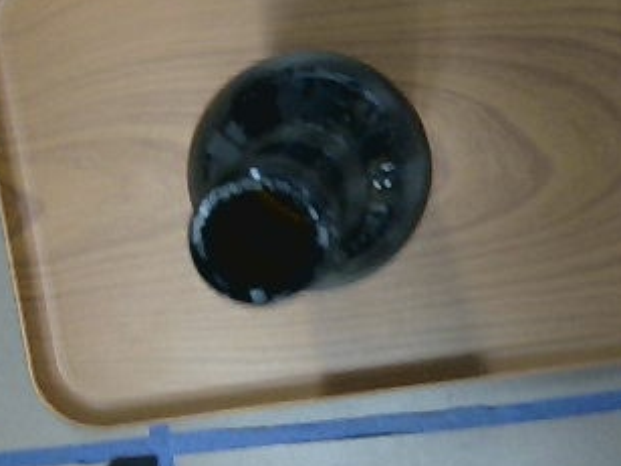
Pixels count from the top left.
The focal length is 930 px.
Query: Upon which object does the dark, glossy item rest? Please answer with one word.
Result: Tray
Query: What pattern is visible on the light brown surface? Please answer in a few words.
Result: Wood grain
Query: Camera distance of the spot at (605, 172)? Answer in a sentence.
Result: It's roughly 16.6 inches from the lens.
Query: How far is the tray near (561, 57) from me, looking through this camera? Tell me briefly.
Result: 16.2 inches or so.
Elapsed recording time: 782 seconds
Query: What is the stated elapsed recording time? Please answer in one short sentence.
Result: The elapsed recording time is 782 seconds.
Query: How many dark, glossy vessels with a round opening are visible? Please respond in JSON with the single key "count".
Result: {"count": 1}
